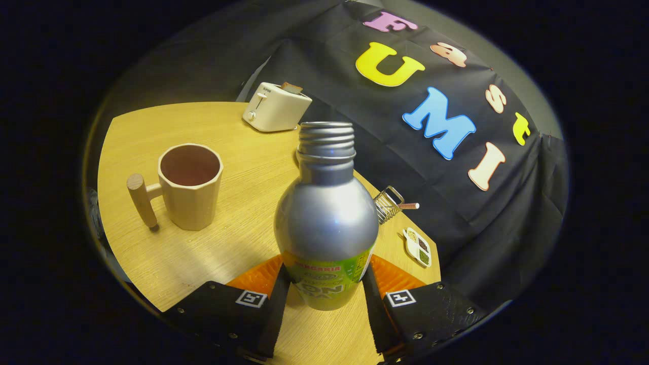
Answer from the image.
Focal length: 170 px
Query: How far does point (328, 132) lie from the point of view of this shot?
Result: Looks like 7.0 centimetres.
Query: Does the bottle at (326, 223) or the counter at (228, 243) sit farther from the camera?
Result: Looks like the counter.
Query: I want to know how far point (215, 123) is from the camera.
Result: 40.6 centimetres.
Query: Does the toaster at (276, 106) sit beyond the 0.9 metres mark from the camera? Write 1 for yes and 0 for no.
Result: 0
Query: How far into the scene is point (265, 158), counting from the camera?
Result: About 40.2 centimetres from the camera.
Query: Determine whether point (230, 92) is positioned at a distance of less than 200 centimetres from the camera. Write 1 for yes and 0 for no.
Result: 1
